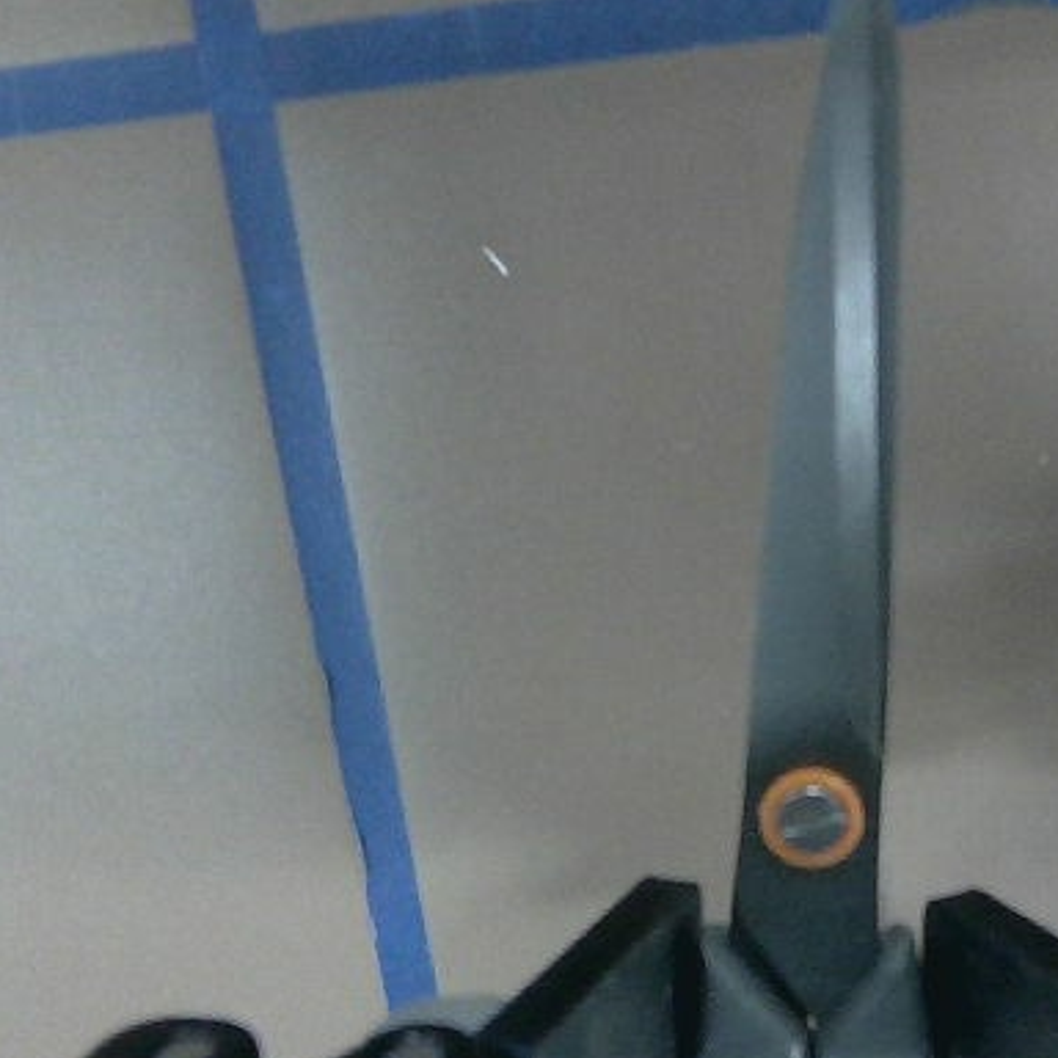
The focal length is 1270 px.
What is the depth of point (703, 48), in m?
0.187
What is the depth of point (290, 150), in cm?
19.3
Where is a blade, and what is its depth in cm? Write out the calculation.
Position in the image: (803, 918)
Edges: (772, 481), (890, 485)
Size in the image = sqrt((890 - 772)^2 + (485 - 481)^2) = 118 px
Physical size ≈ 1.3 cm
Distance from the camera = focal length * physical size / size in the image = 1270 * 1.3 / 118 = 14.0 cm
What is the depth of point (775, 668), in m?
0.138
